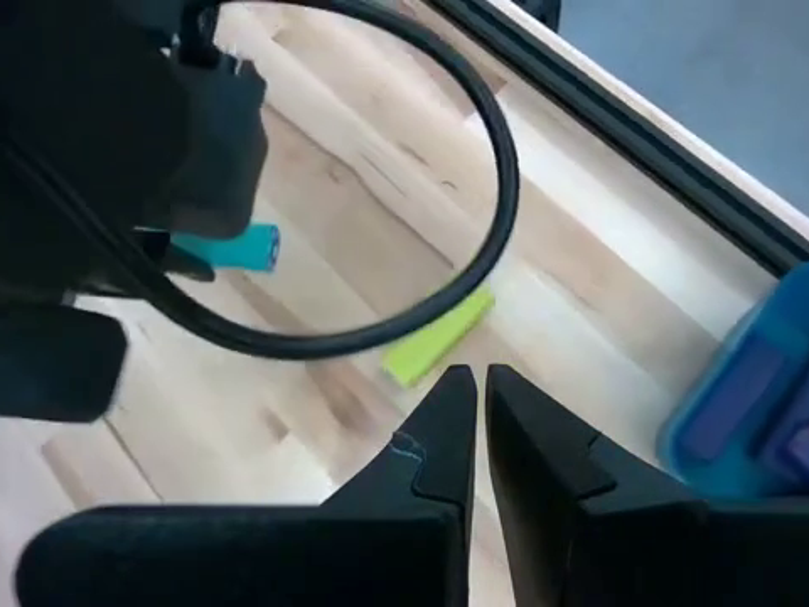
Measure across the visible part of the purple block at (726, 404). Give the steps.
Actual size ≈ 7.6 cm
Edges: (691, 454), (769, 344)
Size in the image = √((769 − 691)² + (454 − 344)²) = 135 px
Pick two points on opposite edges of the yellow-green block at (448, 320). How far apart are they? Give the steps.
Actual size ≈ 7.5 cm
Edges: (393, 376), (482, 287)
Size in the image = √((482 − 393)² + (376 − 287)²) = 126 px
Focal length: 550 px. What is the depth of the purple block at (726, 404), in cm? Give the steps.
Depth = focal length × actual size ÷ size in the image = 550 × 7.6 ÷ 135 = 31.0 cm
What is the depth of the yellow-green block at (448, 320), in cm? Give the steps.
Depth = focal length × actual size ÷ size in the image = 550 × 7.5 ÷ 126 = 32.7 cm
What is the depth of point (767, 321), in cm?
31.0
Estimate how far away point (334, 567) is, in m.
0.034
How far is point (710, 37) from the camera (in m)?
1.302
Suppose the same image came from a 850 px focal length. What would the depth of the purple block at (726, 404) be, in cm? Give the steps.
Depth = focal length × actual size ÷ size in the image = 850 × 7.6 ÷ 135 = 47.9 cm
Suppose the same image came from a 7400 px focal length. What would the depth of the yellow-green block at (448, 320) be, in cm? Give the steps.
Depth = focal length × actual size ÷ size in the image = 7400 × 7.5 ÷ 126 = 440.5 cm
